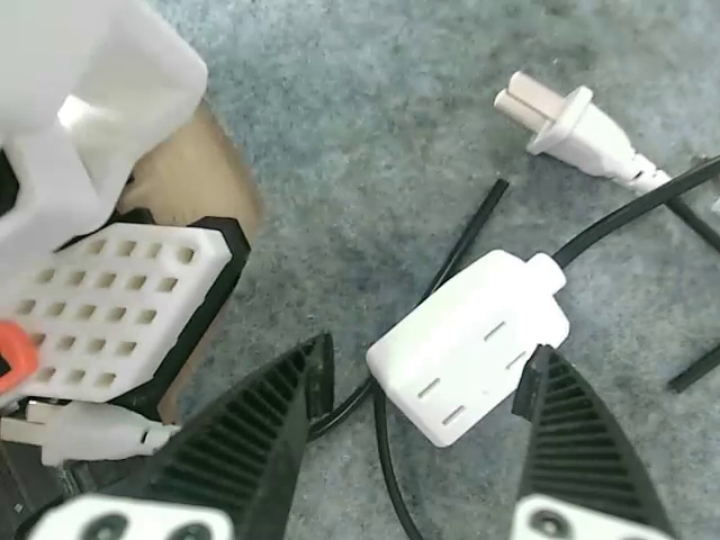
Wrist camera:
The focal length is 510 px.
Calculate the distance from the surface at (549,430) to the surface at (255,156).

119 millimeters

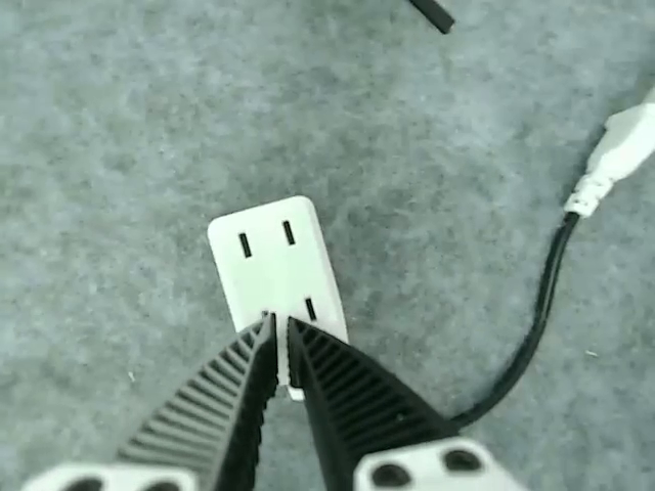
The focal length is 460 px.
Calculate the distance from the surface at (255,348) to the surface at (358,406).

29 millimeters

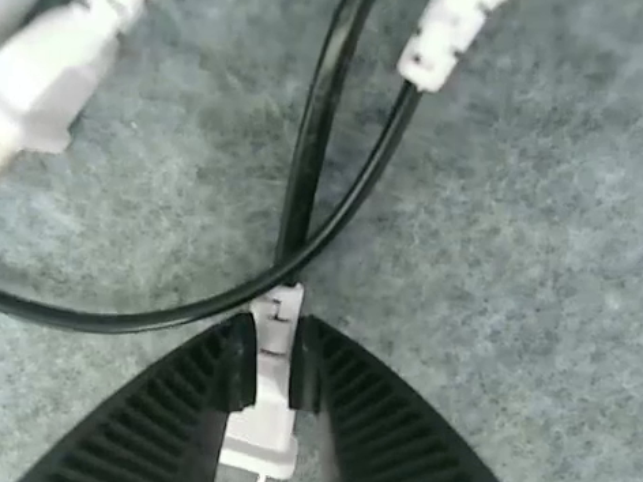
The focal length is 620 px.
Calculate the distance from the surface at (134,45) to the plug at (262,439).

78 millimeters

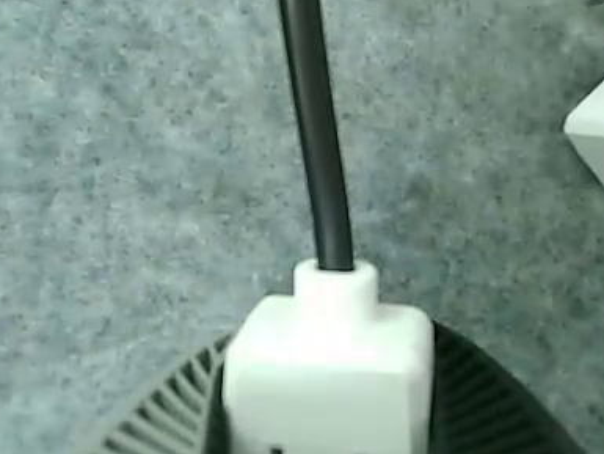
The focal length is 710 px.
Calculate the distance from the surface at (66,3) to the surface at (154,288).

49 millimeters

